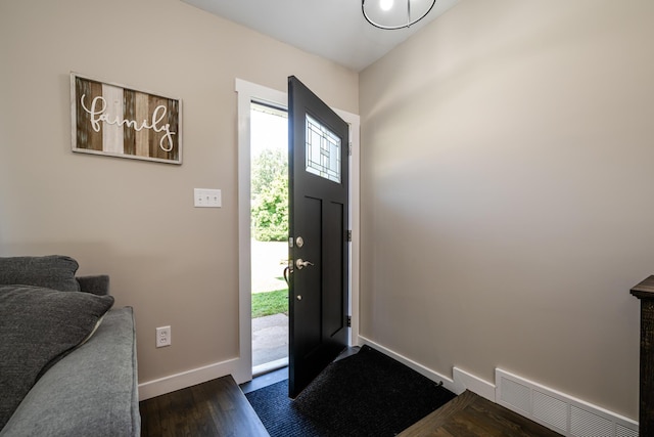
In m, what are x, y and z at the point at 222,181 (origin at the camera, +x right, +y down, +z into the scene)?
(-0.70, -0.25, 1.87)

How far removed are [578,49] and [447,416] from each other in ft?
6.29

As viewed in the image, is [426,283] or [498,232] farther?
[426,283]

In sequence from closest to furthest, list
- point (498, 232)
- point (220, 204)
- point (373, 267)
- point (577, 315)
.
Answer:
point (577, 315)
point (498, 232)
point (220, 204)
point (373, 267)

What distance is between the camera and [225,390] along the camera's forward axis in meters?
1.72

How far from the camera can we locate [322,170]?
2.09 meters

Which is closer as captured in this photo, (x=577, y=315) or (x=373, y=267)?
(x=577, y=315)

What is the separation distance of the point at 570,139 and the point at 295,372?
188 centimetres

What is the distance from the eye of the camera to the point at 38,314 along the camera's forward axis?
858mm

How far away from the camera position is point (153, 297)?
66.0 inches

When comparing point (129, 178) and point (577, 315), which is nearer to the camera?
point (577, 315)

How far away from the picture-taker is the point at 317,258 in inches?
75.9

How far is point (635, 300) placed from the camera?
1.16m

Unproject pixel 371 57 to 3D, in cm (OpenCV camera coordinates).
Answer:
(37, -132, 230)

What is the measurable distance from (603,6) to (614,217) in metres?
0.93

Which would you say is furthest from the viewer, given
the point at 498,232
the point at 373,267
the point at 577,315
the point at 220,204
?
the point at 373,267

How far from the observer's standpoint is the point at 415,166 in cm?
202

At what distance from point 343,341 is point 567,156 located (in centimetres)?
197

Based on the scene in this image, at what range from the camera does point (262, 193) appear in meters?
5.50

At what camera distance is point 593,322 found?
4.17ft

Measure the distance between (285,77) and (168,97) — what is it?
33.5 inches

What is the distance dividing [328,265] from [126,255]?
1.27 metres

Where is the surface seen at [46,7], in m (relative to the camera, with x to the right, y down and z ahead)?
(-1.41, -1.06, 1.40)
